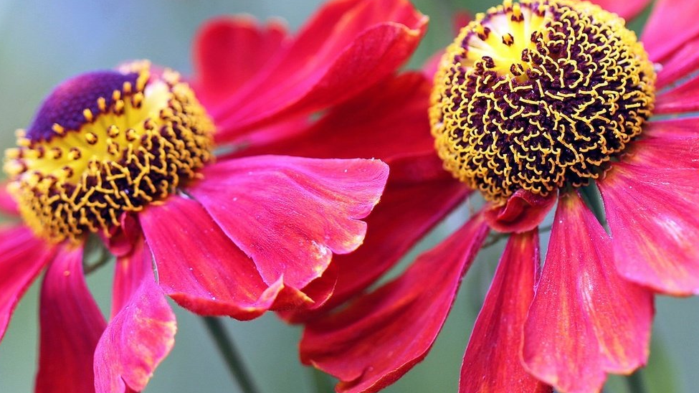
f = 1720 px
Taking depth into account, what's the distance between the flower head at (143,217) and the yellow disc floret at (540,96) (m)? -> 0.034m or so.
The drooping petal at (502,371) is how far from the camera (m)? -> Maybe 0.122m.
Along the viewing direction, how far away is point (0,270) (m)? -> 0.147m.
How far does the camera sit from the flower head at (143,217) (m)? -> Somewhere near 0.141m.
